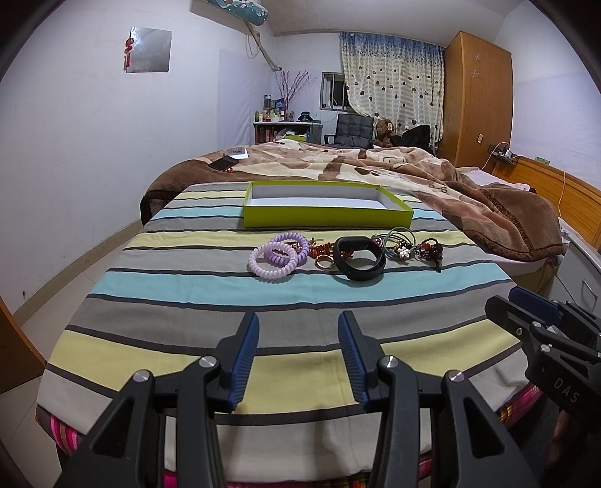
**Question:** i need the depth for the black wristband @ column 360, row 259
Report lengths in cm. Roughly is fine. Write numbers in words.
**Answer:** twenty-eight centimetres

**Question:** Would you say the empty lime-green box @ column 327, row 217 lies more than 20 centimetres from where the camera is?
**Answer:** yep

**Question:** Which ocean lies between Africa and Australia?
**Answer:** The Indian Ocean

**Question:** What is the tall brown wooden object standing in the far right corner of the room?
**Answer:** It is a wooden wardrobe.

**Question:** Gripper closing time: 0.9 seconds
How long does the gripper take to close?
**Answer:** 0.9 seconds

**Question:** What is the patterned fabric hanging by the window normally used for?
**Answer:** Blocking light and giving privacy

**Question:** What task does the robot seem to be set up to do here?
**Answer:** Putting bracelets into a box

